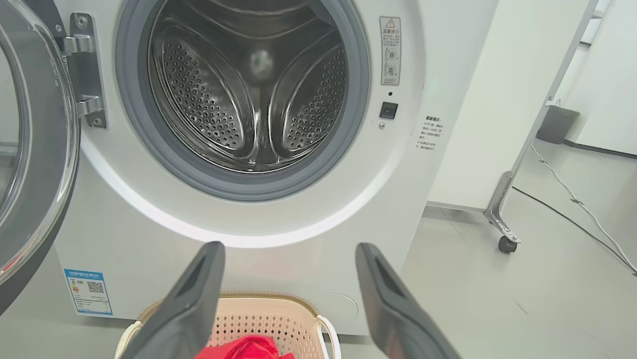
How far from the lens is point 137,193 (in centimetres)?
47.9

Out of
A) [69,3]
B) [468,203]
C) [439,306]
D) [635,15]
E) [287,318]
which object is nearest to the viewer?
[69,3]

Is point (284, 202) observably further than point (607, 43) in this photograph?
No

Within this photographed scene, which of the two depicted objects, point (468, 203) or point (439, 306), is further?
point (468, 203)

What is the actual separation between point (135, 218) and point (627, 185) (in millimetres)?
2914

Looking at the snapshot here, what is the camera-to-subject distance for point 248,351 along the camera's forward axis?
0.513 metres

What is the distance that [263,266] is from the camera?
1.782ft

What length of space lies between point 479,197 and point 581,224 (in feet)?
2.166

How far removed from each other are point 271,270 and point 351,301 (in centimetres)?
16.5

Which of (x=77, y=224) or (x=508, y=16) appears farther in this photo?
(x=508, y=16)

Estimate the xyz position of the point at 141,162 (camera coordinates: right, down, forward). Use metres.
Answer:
(-0.256, -0.025, 0.468)

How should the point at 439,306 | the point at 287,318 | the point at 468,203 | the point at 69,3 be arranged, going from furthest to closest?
the point at 468,203 → the point at 439,306 → the point at 287,318 → the point at 69,3

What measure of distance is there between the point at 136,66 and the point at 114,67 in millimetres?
27

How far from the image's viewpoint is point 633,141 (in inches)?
122.54

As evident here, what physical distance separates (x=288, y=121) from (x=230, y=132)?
96mm

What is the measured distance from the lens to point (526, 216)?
145.4 cm

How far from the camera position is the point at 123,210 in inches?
18.84

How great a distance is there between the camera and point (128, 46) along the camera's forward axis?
41.5 centimetres

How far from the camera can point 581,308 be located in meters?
0.929

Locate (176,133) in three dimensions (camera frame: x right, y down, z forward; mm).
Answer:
(-208, -66, 483)

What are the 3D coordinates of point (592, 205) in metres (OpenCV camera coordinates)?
(1.427, 0.137, 1.764)

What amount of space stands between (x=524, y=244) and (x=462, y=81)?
1.022 m

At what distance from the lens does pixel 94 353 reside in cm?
48.5
